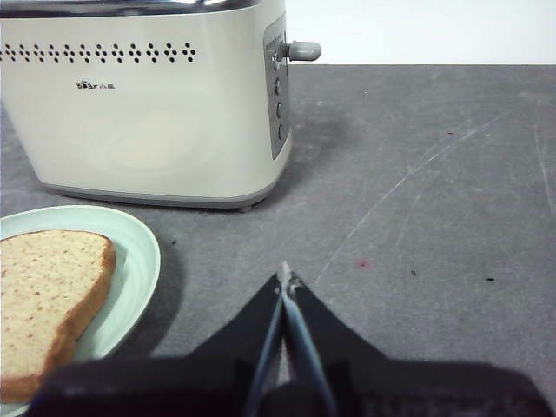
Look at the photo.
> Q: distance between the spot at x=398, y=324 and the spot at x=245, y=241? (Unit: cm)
Straight line: 14 centimetres.
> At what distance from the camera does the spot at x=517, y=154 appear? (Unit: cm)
Somewhere near 43 centimetres.
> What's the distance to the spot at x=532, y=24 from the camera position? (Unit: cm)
Maybe 63 centimetres.
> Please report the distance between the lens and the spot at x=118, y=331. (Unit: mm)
I'd estimate 254 millimetres.
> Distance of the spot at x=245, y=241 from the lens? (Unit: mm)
Estimated at 330 millimetres.
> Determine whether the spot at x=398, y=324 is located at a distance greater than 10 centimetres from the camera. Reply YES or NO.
YES.
